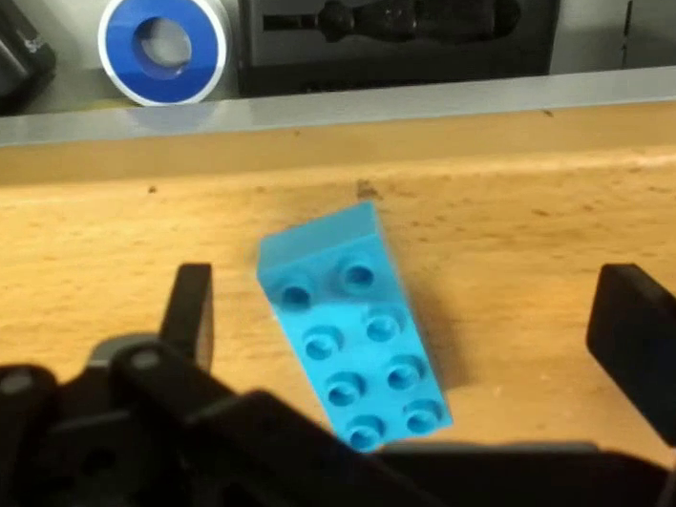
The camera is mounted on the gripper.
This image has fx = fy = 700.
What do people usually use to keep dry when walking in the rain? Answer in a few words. An umbrella or raincoat.
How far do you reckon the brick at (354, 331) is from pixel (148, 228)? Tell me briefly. approx 73 mm
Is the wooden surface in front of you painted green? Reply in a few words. No, it's light brown wood.
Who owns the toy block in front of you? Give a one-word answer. Unknown
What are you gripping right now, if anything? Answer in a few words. Nothing, the gripper is open.
